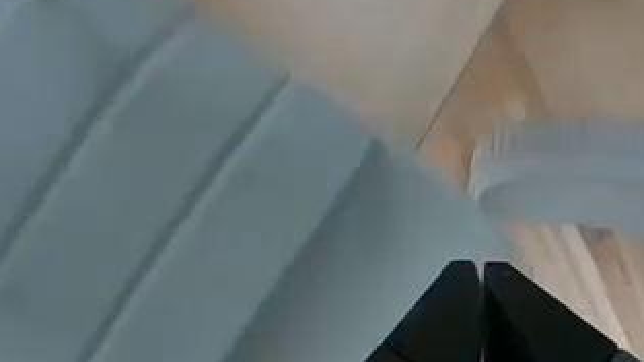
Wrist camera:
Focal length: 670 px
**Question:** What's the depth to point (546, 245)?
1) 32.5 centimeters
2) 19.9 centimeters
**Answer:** 1

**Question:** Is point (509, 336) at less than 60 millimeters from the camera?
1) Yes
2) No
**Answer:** 2

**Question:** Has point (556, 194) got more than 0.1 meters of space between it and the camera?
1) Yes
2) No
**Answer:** 1

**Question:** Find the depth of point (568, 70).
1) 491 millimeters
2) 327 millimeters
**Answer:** 2

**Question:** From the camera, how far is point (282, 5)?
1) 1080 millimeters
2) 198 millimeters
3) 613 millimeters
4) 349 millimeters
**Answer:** 2

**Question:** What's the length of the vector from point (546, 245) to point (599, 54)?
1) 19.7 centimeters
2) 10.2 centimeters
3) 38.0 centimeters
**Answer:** 2

